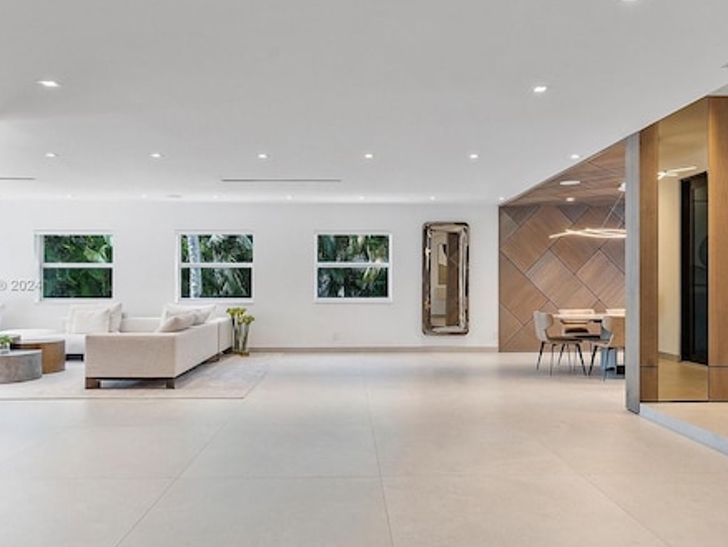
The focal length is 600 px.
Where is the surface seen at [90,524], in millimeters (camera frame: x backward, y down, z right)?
(-3047, 1299, -1415)

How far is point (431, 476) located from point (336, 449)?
91 centimetres

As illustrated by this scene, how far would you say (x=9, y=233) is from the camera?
10833mm

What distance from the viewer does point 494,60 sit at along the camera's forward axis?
152 inches

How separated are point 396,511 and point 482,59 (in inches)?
110

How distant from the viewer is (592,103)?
479 cm

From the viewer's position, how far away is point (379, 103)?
4820 mm

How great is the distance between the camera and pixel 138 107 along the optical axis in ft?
16.3

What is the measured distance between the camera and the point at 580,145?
6.17m

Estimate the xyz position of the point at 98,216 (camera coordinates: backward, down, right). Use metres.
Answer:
(-10.91, -1.03, -4.86)

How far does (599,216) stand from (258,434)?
334 inches

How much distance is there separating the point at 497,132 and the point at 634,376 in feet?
8.92

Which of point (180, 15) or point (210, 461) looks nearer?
point (180, 15)

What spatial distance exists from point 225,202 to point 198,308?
2.00 m

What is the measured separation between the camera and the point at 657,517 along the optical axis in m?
3.14

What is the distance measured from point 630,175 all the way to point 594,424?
8.14 ft

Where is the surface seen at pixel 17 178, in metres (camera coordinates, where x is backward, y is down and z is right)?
(-8.47, -1.35, -4.93)

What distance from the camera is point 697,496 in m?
3.49

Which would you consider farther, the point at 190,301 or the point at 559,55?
the point at 190,301

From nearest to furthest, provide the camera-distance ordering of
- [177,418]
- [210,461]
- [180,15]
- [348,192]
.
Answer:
[180,15], [210,461], [177,418], [348,192]

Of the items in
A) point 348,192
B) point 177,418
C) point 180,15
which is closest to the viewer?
point 180,15

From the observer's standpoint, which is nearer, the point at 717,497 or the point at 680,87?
the point at 717,497

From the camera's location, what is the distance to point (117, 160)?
7189 mm
